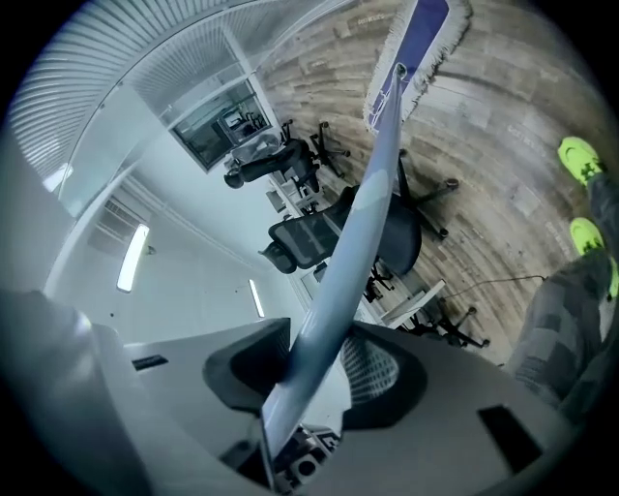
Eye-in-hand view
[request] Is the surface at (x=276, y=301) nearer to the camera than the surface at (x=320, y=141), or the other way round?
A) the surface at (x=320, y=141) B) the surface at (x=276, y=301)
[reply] A)
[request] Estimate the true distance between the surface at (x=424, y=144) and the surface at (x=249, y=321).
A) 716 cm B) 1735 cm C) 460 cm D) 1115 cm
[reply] C)
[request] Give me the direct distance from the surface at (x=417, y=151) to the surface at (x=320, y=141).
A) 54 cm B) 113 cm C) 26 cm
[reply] B)
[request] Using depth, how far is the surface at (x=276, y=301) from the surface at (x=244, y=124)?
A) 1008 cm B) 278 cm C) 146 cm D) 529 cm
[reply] D)
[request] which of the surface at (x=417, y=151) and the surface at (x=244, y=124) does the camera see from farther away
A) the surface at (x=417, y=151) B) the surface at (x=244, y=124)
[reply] B)
